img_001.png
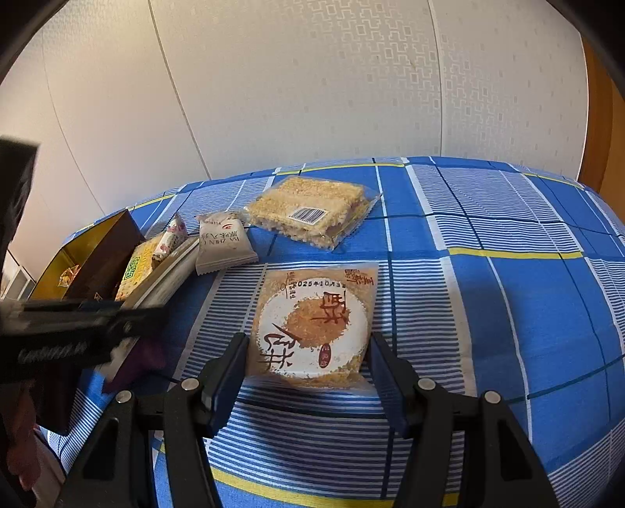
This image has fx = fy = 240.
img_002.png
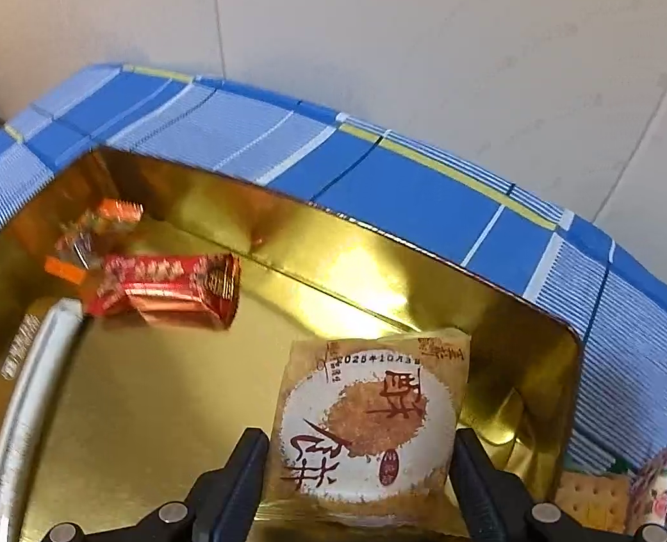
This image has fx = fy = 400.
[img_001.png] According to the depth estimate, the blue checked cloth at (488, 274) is 13.3 centimetres from the camera.
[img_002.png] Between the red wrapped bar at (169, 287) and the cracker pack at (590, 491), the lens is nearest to the cracker pack.
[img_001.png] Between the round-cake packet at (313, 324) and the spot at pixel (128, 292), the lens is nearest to the round-cake packet at (313, 324).
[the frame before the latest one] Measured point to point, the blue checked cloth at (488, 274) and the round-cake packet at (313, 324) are 12.7 centimetres apart.
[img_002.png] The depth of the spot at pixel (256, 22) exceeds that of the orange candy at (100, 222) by 11.7 centimetres.
